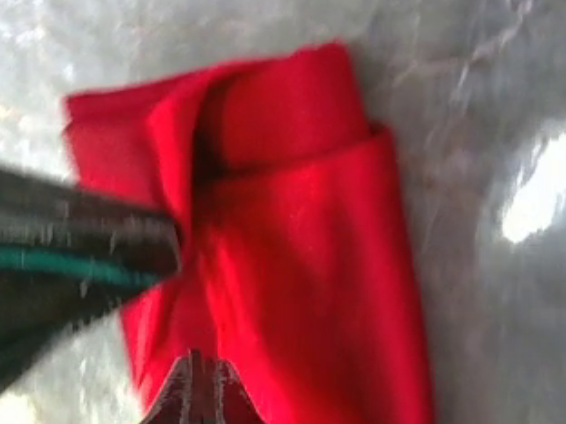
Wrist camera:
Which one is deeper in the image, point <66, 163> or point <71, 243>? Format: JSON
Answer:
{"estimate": "point <66, 163>"}
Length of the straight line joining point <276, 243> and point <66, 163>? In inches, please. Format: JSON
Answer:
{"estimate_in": 3.9}
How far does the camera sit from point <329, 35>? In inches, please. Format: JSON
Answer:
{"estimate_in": 5.2}
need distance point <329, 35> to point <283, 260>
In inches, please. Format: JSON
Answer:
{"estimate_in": 1.6}
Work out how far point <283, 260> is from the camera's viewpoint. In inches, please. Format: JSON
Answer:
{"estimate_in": 5.3}
